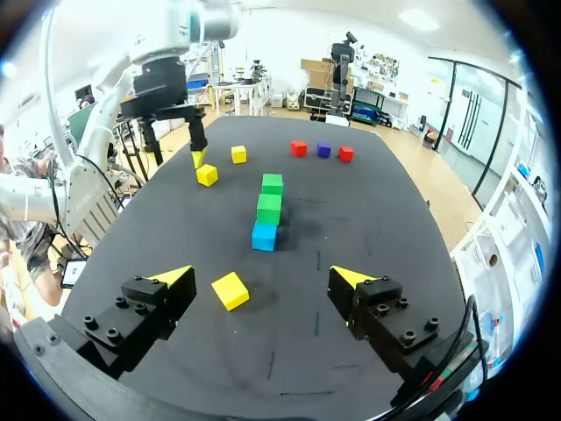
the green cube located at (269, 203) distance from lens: 23.8 cm
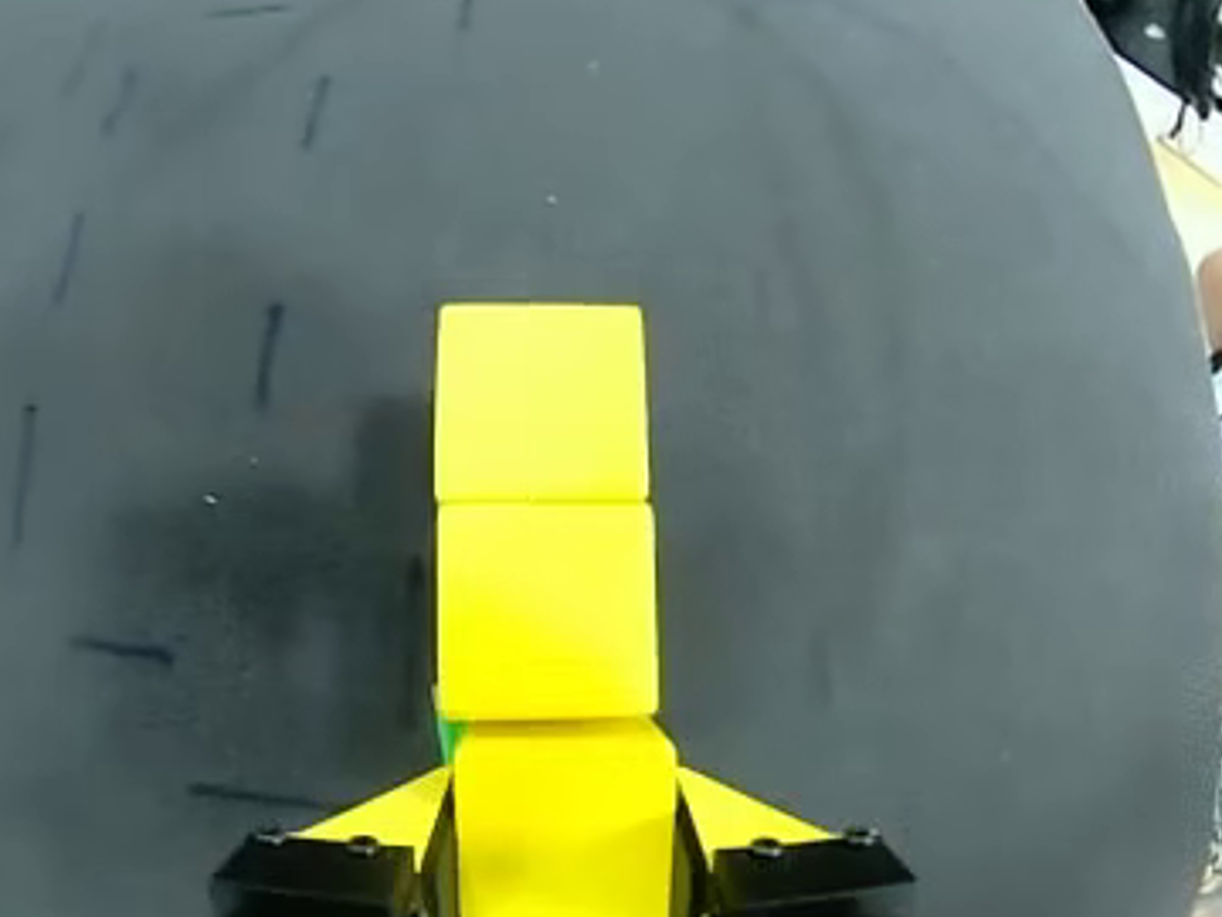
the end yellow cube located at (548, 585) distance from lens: 9.5 cm
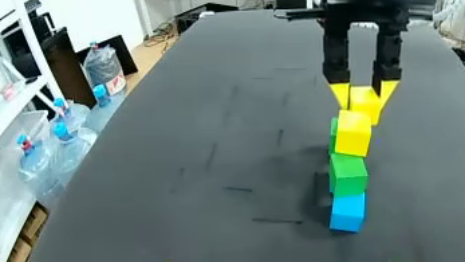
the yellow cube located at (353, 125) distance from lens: 24.3 cm
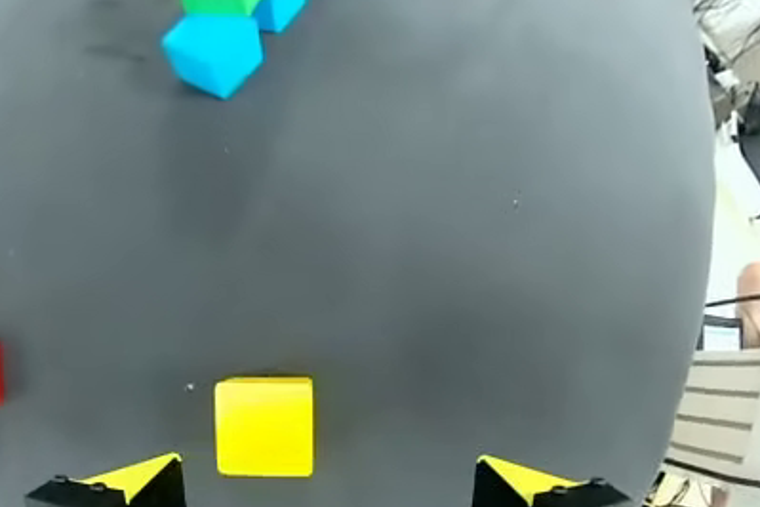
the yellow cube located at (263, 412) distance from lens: 12.2 cm
